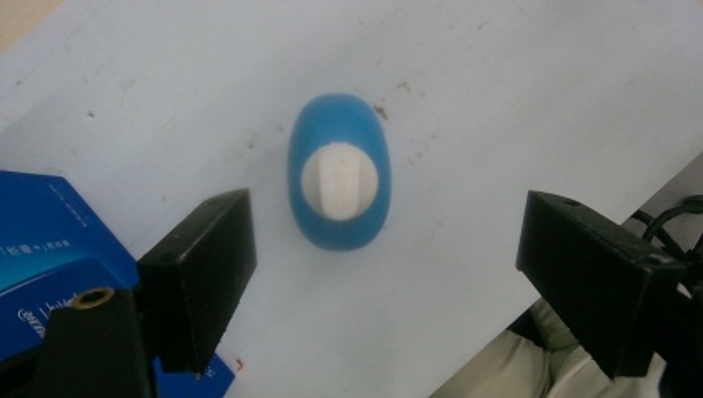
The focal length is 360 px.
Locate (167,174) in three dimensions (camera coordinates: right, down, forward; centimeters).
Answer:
(-17.1, -2.3, 33.3)

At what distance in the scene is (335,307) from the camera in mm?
342

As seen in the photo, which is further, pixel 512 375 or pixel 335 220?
pixel 512 375

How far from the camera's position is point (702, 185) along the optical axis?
1.016 meters

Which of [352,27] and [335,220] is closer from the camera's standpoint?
[335,220]

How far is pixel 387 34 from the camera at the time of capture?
0.340 m

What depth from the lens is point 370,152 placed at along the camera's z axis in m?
0.160

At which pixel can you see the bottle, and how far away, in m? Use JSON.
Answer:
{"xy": [337, 182], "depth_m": 0.145}

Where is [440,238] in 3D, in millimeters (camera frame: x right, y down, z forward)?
(85, 38, 345)

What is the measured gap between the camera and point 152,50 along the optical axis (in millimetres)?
331

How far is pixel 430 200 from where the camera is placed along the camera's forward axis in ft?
1.128

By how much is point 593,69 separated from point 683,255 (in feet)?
3.019

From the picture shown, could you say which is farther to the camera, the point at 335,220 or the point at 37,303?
the point at 37,303

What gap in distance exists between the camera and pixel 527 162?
1.136 feet

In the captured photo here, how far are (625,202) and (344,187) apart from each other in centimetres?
34.0

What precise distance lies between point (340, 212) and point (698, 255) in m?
1.190

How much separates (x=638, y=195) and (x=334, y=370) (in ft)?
1.121

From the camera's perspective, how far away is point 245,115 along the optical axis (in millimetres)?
336
